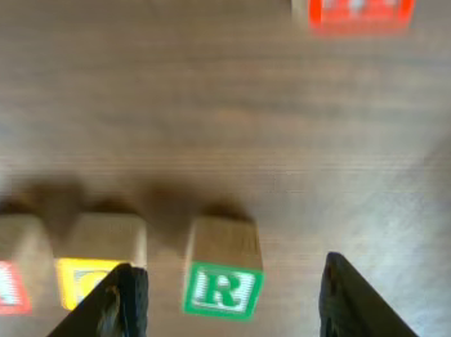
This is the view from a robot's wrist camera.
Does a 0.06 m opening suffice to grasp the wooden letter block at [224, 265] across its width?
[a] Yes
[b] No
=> [a]
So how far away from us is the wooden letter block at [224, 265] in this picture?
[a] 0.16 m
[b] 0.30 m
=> [a]
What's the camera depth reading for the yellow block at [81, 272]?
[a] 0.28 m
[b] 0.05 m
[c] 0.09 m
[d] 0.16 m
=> [d]
